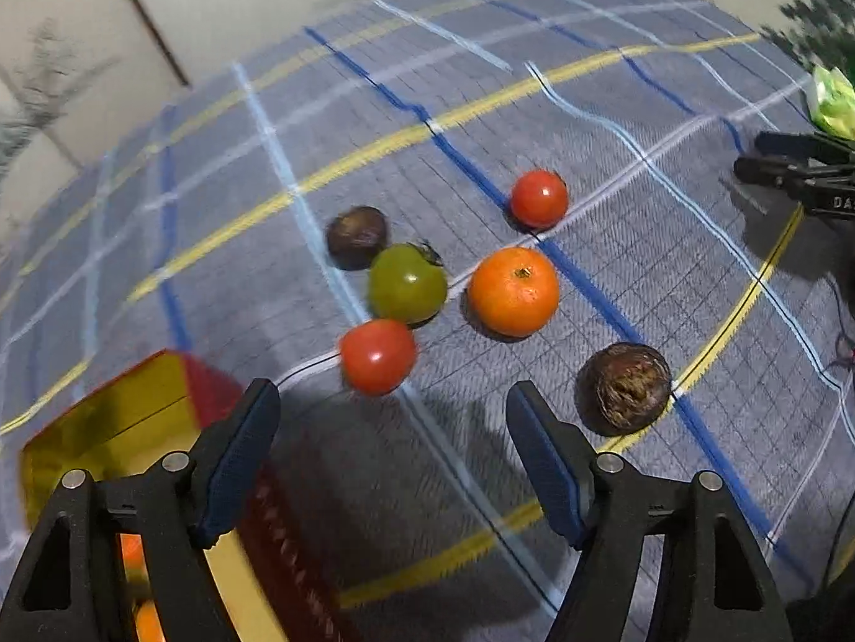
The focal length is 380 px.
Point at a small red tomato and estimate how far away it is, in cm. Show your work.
Pixel: (377, 352)
Edge pixels: (343, 372), (414, 341)
Size in the image = √((414 - 343)² + (372 - 341)²) = 77 px
Real size ≈ 3.3 cm
Depth = focal length × real size / size in the image = 380 × 3.3 / 77 = 16.3 cm
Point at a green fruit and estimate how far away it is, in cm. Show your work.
Pixel: (408, 284)
Edge pixels: (408, 243), (408, 324)
Size in the image = 324 - 243 = 81 px
Real size ≈ 3.6 cm
Depth = focal length × real size / size in the image = 380 × 3.6 / 81 = 16.9 cm
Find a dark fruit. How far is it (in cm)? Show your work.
Pixel: (357, 237)
Edge pixels: (357, 206), (357, 270)
Size in the image = 270 - 206 = 64 px
Real size ≈ 3.4 cm
Depth = focal length × real size / size in the image = 380 × 3.4 / 64 = 20.2 cm
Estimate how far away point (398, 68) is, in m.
0.31
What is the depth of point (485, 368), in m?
0.17
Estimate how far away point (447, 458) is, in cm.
15.1
